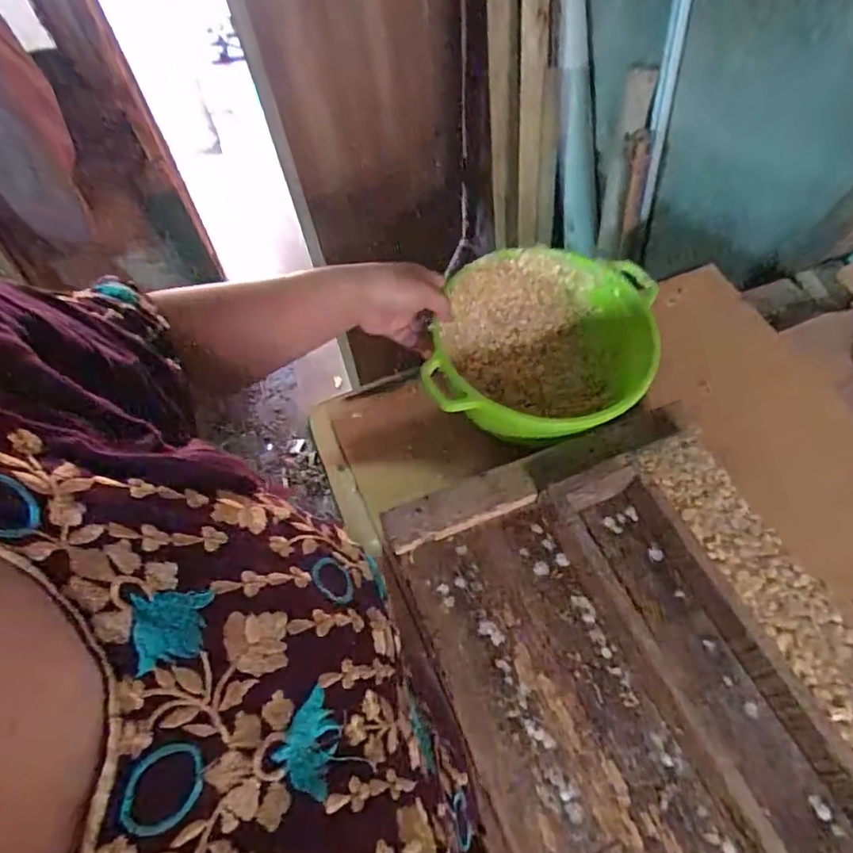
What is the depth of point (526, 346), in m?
0.524
